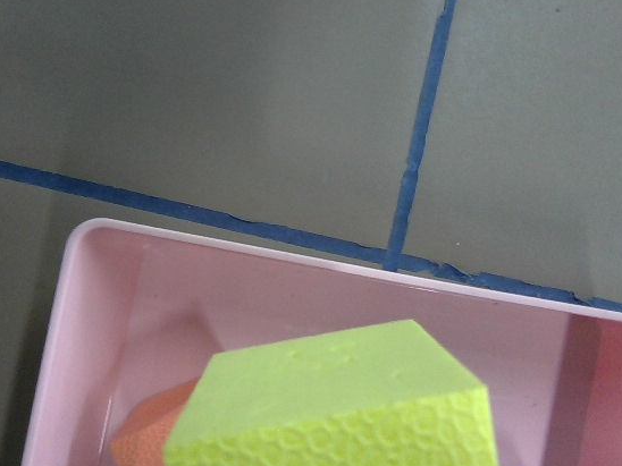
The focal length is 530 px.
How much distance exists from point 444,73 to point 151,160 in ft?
0.653

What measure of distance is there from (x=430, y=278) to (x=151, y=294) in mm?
180

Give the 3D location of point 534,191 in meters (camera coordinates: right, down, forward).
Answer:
(0.150, -0.028, 0.355)

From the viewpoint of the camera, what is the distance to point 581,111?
0.358 meters

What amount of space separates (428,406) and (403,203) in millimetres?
245

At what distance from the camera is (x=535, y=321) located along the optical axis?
35.3cm

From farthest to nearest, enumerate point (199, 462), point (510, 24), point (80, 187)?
1. point (510, 24)
2. point (80, 187)
3. point (199, 462)

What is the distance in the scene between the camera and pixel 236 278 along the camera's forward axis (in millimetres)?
335

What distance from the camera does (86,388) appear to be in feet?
0.918

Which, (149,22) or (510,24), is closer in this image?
(149,22)

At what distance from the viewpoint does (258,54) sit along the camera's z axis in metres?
0.338

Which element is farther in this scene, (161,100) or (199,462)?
(161,100)

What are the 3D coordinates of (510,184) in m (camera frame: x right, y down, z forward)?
(0.133, -0.033, 0.354)

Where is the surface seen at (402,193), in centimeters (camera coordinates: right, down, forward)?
(6.0, -2.6, 34.7)

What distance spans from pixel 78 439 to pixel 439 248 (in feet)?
0.793

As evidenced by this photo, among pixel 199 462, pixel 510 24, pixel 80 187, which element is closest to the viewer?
pixel 199 462

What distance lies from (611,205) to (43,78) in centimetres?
38.0

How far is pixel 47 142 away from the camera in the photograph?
1.070 feet

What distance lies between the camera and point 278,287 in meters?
0.338

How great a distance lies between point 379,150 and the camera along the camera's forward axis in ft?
1.134

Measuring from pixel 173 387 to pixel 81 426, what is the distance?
6.1 cm

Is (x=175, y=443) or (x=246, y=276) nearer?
(x=175, y=443)

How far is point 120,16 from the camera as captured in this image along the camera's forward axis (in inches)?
12.98
